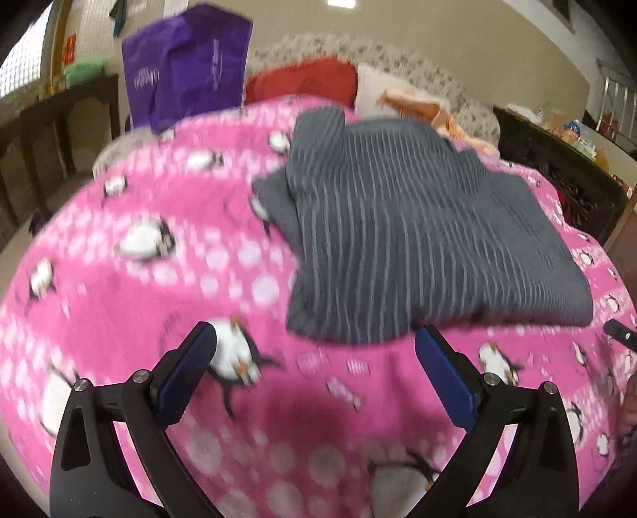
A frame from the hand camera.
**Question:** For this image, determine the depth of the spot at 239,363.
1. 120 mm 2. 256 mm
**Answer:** 1

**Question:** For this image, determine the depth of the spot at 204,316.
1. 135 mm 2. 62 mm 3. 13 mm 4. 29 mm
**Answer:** 1

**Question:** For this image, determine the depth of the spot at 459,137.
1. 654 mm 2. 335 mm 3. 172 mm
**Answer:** 1

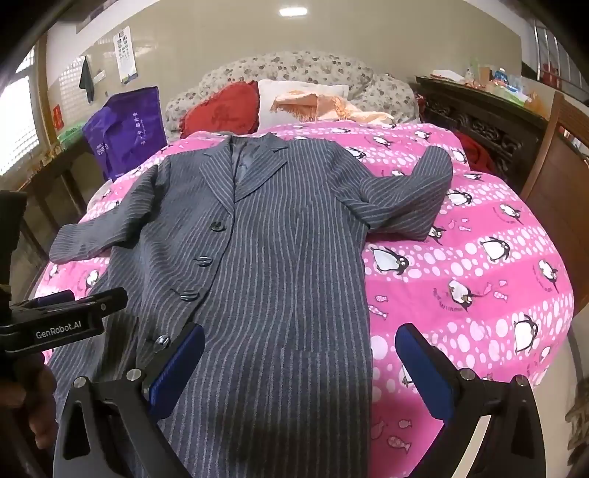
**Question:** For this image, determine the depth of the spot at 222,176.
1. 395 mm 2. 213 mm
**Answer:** 1

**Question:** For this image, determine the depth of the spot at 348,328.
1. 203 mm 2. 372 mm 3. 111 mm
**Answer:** 1

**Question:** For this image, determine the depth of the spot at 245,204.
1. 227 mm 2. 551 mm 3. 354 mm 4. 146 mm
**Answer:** 3

